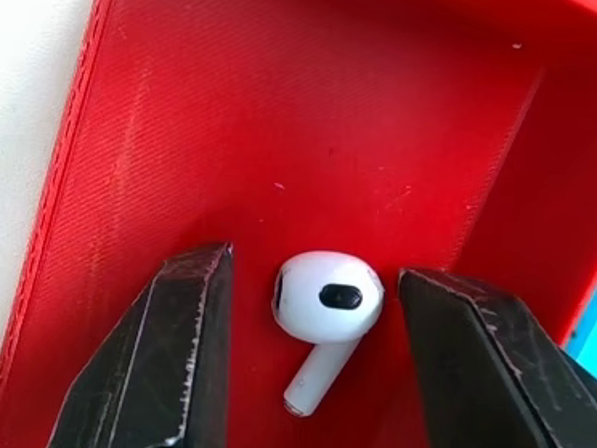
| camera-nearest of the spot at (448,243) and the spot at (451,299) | spot at (451,299) |
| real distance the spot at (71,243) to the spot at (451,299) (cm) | 5.6 |
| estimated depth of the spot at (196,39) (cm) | 9.0 |
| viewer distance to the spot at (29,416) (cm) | 10.1 |
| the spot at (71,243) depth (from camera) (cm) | 9.5 |
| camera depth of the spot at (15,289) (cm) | 9.5 |
